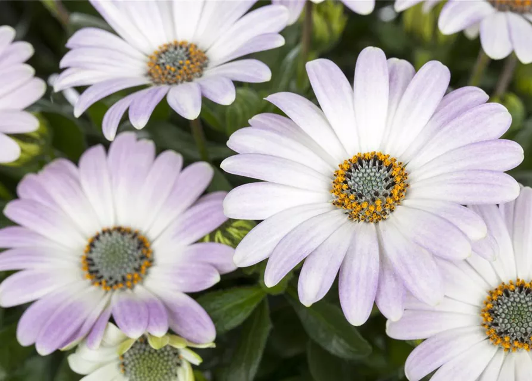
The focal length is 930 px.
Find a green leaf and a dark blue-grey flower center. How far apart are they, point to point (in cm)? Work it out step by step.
Green leaf: at (330, 328), depth ~ 20.7 cm
Dark blue-grey flower center: at (117, 258), depth ~ 21.8 cm
Offset across the image ~ 5.1 cm
Depth offset = 21.8 - 20.7 = 1.1 cm
Total distance = sqrt(offset across the image**2 + depth offset**2) = sqrt(5.1**2 + 1.1**2) = 5.2 cm
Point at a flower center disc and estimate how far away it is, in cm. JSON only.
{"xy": [369, 186], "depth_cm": 20.2}
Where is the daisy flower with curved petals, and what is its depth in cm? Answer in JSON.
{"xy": [369, 181], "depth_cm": 20.3}
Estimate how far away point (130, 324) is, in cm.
19.3
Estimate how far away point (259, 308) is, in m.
0.213
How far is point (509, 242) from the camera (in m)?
0.196
